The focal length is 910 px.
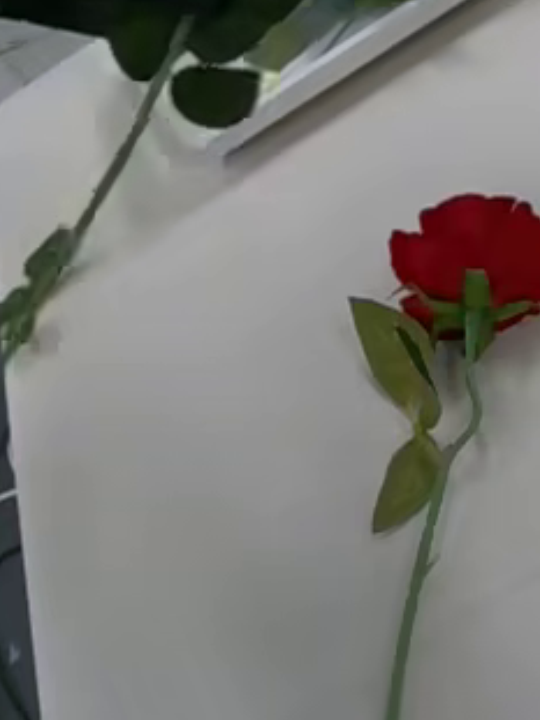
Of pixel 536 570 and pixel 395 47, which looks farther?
pixel 395 47

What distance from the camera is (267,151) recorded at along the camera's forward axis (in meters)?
0.75

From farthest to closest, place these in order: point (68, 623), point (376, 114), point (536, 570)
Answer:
point (376, 114) > point (68, 623) > point (536, 570)

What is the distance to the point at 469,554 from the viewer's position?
443 millimetres

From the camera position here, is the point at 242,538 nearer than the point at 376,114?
Yes

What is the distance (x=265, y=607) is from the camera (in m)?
0.48

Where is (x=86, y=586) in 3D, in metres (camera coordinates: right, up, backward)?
(-0.108, -0.134, -0.560)

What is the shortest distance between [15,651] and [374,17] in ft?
4.24

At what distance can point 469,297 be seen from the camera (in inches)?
18.88

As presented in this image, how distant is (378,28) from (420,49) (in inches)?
1.91

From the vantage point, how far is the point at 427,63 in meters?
0.72

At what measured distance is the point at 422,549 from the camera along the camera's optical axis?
455 millimetres

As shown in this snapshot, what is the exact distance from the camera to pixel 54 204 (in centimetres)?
87.7

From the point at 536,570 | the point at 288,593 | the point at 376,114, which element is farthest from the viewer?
the point at 376,114

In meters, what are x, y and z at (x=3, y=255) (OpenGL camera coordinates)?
(-0.247, 0.099, -0.865)

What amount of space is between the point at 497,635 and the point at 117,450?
0.975 feet

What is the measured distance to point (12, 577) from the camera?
174.8cm

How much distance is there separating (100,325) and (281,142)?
0.21 metres

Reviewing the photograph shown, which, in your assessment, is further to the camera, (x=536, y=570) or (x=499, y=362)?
(x=499, y=362)

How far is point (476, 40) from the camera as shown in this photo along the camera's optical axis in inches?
27.71

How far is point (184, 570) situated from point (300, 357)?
15.0 cm

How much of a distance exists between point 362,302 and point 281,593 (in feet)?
0.57

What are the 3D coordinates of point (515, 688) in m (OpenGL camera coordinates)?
(0.107, -0.142, -0.395)
